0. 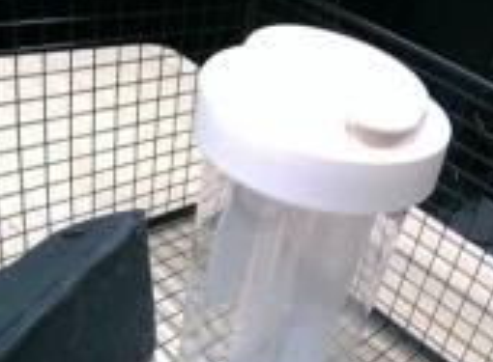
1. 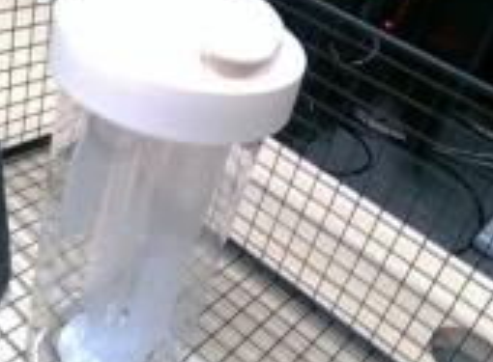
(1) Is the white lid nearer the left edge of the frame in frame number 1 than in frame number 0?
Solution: Yes.
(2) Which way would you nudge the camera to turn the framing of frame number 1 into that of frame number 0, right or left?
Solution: Left.
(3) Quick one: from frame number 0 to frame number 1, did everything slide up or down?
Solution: Up.
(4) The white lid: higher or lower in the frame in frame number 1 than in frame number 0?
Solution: Higher.
